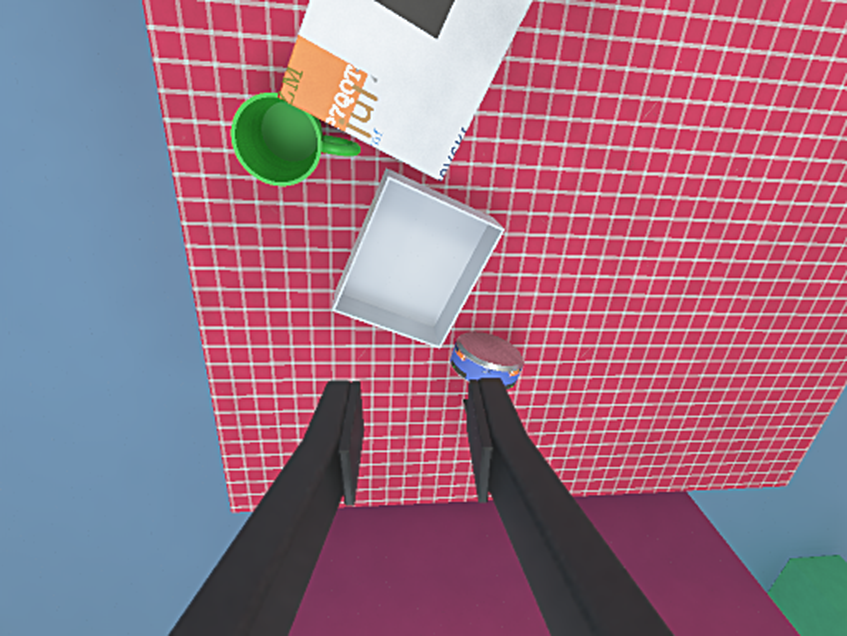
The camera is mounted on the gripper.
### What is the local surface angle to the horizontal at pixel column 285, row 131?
0 deg

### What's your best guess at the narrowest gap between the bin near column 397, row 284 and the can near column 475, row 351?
2 cm

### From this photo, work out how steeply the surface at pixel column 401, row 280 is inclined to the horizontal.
0 deg

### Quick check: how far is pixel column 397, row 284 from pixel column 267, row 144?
20 cm

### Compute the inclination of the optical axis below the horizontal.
62 deg

